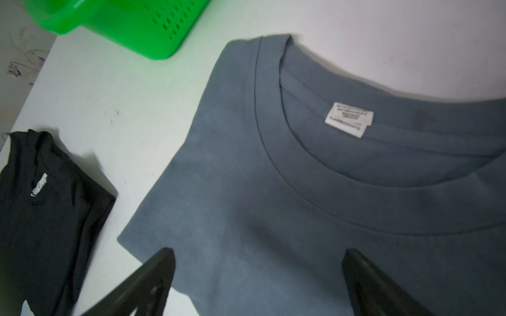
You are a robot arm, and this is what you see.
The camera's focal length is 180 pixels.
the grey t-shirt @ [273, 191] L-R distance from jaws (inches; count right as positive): 0.5
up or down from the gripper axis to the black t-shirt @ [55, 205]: down
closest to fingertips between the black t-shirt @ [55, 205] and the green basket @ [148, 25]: green basket
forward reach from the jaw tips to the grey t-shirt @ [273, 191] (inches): 2.1
